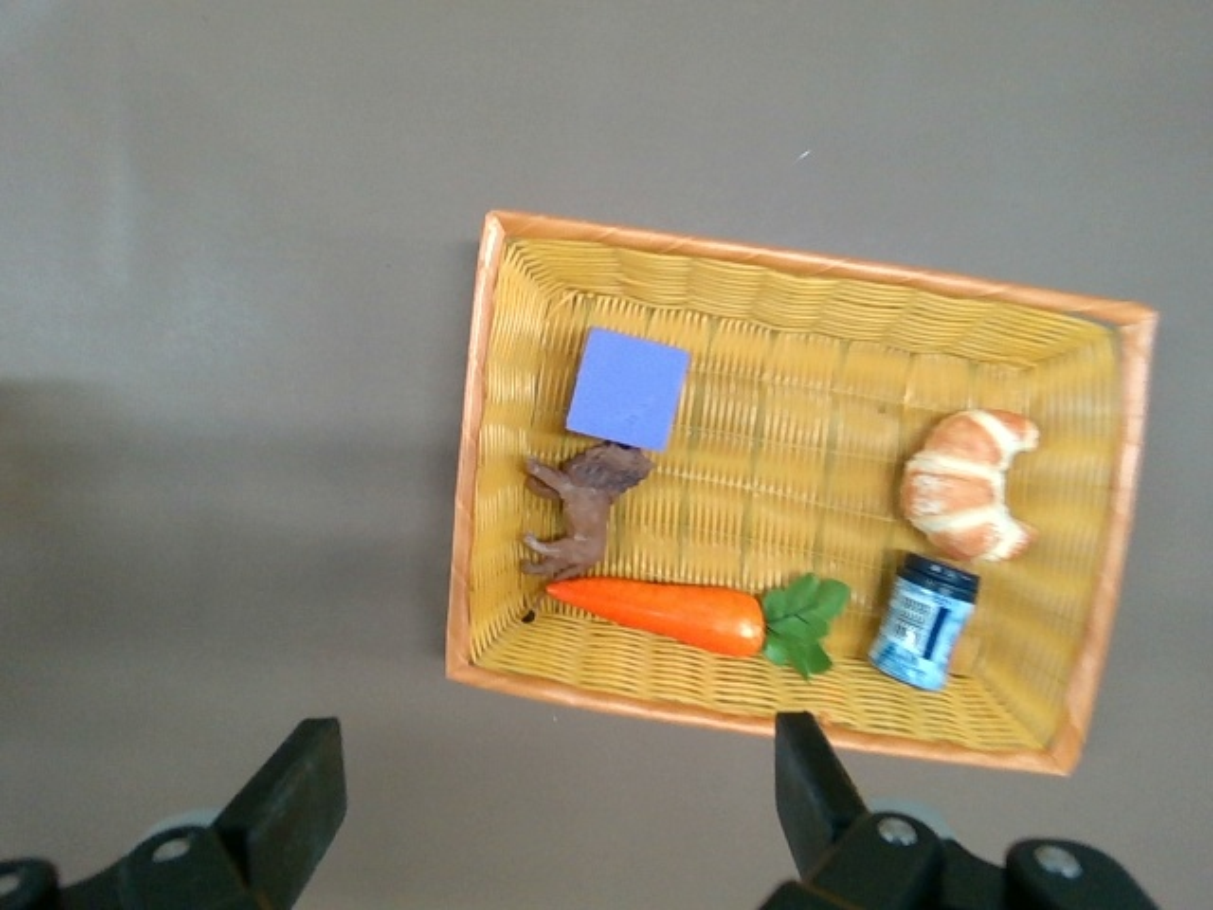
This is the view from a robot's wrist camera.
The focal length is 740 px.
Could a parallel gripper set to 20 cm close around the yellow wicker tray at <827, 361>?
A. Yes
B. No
B
